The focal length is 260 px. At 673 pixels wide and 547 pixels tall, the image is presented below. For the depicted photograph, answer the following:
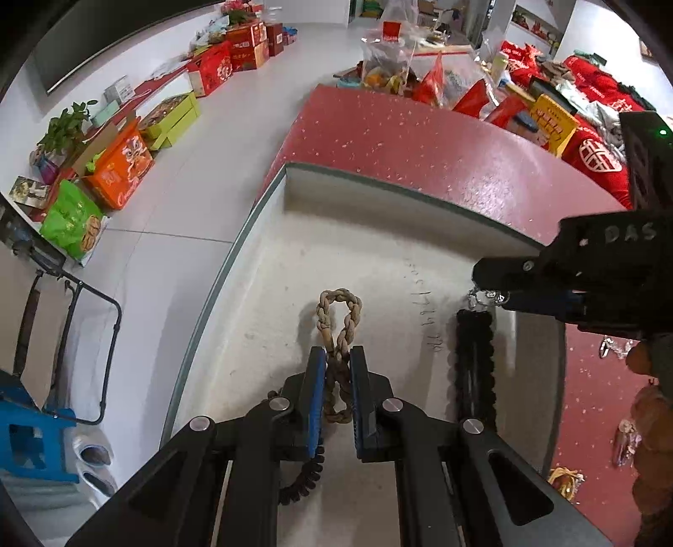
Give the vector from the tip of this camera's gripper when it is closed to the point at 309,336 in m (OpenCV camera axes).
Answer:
(-0.016, -0.007, 0.013)

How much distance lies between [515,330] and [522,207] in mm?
141

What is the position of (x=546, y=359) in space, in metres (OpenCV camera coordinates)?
(0.137, 0.048, 0.127)

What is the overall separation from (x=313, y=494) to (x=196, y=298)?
2.487 ft

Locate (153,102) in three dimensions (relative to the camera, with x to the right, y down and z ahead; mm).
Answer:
(-1084, -1082, 915)

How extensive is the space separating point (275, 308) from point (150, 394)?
770 mm

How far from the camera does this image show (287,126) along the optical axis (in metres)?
1.089

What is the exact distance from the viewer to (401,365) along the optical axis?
0.459ft

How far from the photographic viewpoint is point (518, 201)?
0.693 feet

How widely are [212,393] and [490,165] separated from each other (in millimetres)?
327

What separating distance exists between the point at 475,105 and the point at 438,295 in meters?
0.499

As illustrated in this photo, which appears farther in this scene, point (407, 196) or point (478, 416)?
point (407, 196)

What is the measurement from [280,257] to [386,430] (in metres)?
0.123

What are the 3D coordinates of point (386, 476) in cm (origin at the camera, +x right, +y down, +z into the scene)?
(2.6, 10.4, 11.4)

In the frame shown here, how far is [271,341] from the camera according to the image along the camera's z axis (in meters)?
0.141

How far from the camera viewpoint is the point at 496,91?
1.600ft

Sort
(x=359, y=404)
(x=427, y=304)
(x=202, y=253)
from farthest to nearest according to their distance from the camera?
1. (x=202, y=253)
2. (x=427, y=304)
3. (x=359, y=404)

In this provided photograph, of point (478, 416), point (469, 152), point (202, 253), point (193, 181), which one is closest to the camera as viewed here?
point (478, 416)

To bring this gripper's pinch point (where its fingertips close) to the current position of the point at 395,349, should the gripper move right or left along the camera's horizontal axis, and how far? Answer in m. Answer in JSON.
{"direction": "right", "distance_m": 0.032}

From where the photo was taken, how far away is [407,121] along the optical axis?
24.7 cm

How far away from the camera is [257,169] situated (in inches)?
37.34

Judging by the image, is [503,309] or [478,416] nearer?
[478,416]

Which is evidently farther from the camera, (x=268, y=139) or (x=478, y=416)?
(x=268, y=139)

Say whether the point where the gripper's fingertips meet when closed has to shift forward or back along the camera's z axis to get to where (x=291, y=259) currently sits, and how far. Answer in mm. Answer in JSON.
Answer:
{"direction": "forward", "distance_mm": 32}

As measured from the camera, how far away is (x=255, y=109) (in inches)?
45.93

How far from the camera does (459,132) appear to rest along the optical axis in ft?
0.823

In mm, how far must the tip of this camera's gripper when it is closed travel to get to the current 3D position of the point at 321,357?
24
